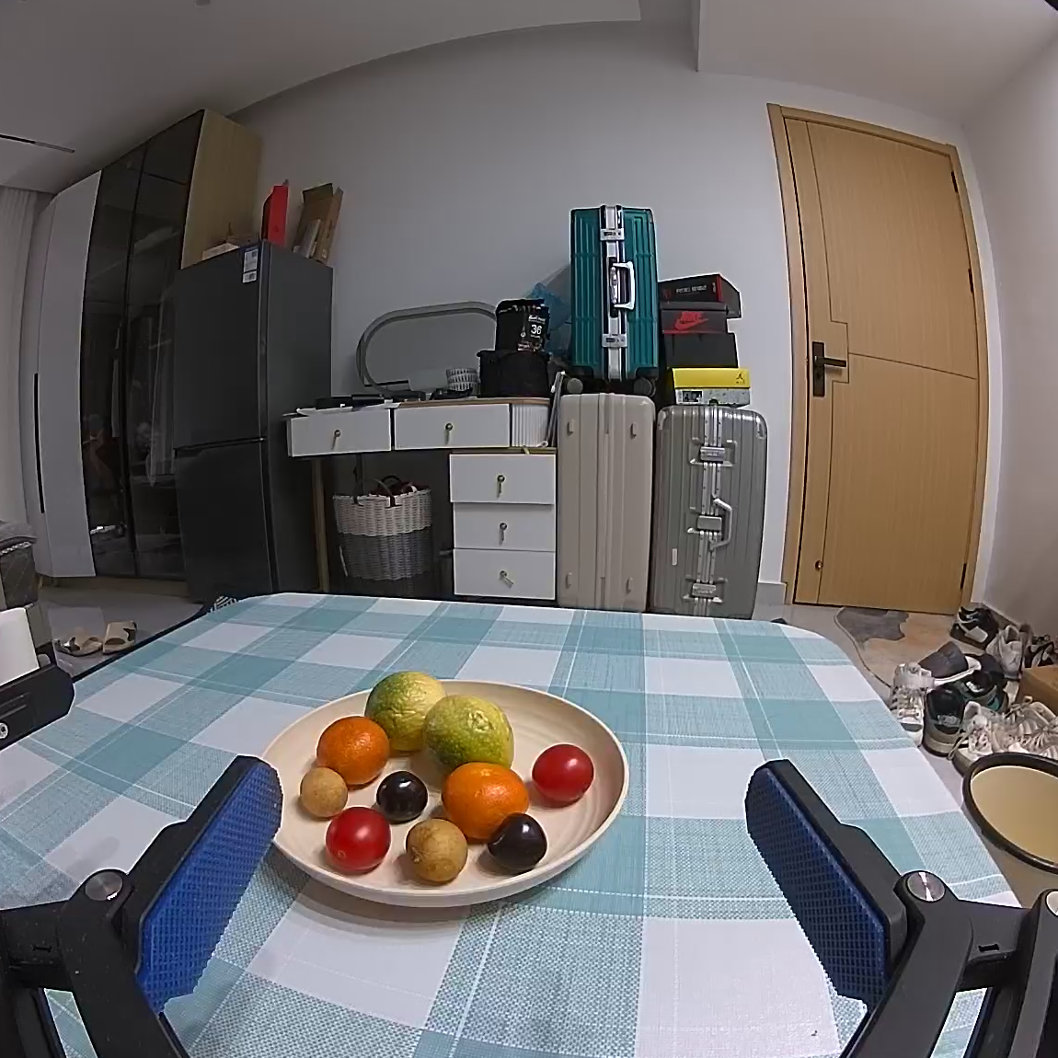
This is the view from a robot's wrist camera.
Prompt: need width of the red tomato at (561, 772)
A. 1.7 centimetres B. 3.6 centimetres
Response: B

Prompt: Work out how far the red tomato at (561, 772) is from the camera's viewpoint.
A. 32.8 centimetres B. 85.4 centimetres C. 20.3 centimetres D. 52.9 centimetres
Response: A

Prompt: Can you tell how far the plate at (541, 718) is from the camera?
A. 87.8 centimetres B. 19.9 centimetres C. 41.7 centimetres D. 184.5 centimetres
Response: C

